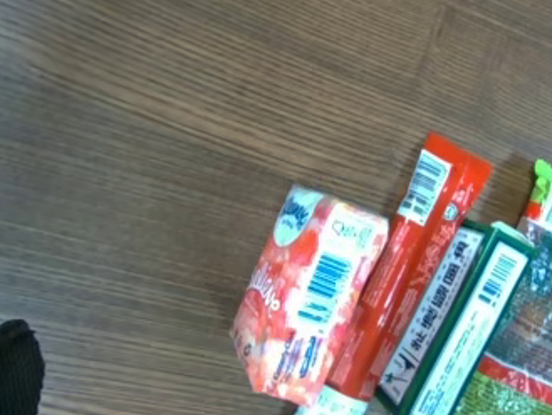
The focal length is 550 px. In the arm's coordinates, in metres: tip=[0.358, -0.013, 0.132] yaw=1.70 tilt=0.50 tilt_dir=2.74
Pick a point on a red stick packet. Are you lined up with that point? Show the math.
Red stick packet: pixel (452, 173)
Where the gripper would land: (222, 225)
Offset right in the image: about 0.105 m
Offset up in the image: about 0.022 m
Image right, in the arm's axes = (cos(yaw), sin(yaw)) = (cos(1.70), sin(1.70)) = (-0.129, 0.992)
Image up, in the arm's axes = (-sin(yaw), cos(yaw)) = (-0.992, -0.129)
Move = offset right * image right + offset up * image up = 0.105 * (-0.129, 0.992) + 0.022 * (-0.992, -0.129) = (-0.035, 0.101) m
New position = tip + move = (0.358, -0.013) + (-0.035, 0.101) = (0.323, 0.088) m
Length of the move = sqrt((-0.035)^2 + 0.101^2) = 0.107 m
Lined up (within 0.02 m)? 0.107 >= 0.02, so no
